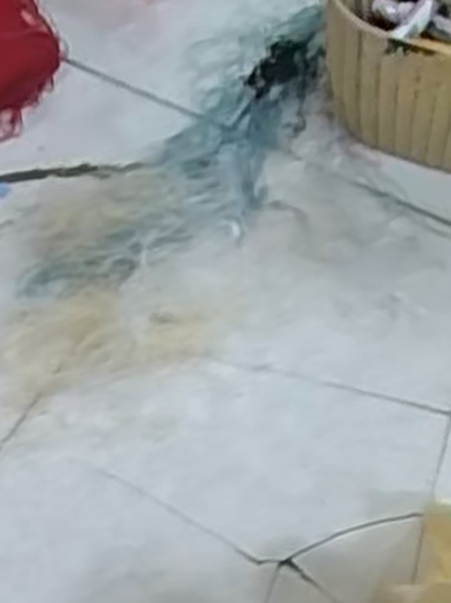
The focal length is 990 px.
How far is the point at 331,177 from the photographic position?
2.344ft

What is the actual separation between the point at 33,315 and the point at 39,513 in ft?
0.443

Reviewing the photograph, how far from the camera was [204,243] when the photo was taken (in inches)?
26.19

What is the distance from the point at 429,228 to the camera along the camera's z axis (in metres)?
0.688

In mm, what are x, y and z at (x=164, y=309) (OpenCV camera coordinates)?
(-38, 6, 632)

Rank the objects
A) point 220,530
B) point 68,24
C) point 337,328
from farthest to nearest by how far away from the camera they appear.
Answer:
point 68,24 > point 337,328 > point 220,530

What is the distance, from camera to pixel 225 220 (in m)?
0.679

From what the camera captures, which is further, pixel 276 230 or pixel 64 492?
pixel 276 230

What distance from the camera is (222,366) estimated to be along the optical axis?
62.5cm

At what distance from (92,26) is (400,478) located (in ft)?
1.447

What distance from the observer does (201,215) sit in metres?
0.672

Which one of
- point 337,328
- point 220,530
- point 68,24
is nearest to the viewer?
point 220,530

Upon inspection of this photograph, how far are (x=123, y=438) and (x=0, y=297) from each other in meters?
0.132

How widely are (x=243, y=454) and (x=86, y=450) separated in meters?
0.094

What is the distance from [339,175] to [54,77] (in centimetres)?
22.4

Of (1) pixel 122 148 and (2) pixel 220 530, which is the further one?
(1) pixel 122 148

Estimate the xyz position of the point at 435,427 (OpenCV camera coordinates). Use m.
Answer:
(0.131, 0.077, 0.606)

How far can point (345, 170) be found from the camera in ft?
2.348

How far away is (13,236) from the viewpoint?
2.269 feet

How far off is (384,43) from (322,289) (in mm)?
156

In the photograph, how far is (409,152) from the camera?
2.290ft

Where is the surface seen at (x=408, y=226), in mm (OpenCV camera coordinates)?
(125, -50, 687)
